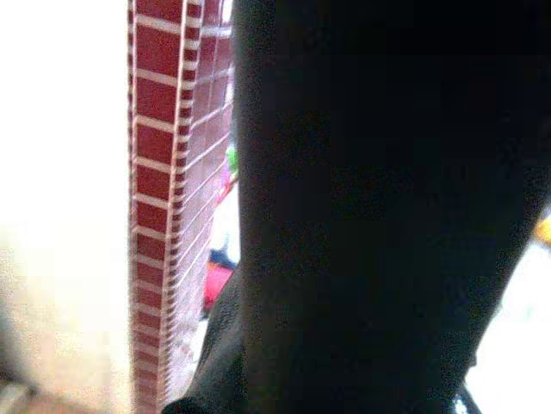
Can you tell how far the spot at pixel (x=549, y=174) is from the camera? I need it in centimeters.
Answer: 6.6 centimeters
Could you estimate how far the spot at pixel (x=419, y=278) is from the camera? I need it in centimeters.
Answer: 7.0 centimeters
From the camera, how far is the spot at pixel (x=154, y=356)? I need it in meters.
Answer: 0.541 meters
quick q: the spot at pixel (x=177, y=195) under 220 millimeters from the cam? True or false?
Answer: False
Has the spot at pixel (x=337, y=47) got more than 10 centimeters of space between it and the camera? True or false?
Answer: False
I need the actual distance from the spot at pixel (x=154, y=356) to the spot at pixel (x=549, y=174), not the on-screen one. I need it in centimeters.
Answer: 58.5 centimeters
